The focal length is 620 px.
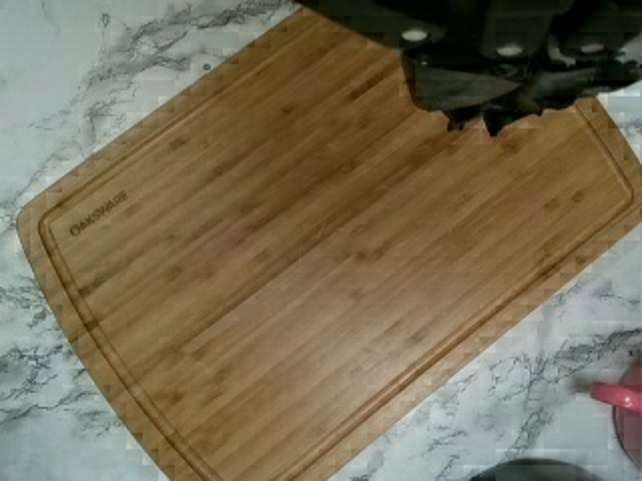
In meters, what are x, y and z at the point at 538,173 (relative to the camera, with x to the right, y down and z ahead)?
(0.165, -0.051, 0.459)

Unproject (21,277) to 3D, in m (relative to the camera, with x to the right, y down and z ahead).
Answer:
(-0.224, 0.028, 0.485)

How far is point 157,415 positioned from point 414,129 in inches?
11.10

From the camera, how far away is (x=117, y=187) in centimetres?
48.3

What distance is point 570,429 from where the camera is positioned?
0.45 metres

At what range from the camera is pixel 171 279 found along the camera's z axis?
0.47m

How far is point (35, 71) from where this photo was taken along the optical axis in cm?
51.9

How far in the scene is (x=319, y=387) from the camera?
17.59 inches

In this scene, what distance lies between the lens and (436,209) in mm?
459

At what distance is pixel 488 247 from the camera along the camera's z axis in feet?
1.49

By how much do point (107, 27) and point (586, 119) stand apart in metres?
0.39

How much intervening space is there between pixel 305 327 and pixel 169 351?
0.327ft

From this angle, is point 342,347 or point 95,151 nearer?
point 342,347

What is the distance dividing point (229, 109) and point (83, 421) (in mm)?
254

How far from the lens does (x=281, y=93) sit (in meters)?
0.48

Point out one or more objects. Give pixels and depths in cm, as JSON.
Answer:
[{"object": "cutting board", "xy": [336, 261], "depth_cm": 45.8}]
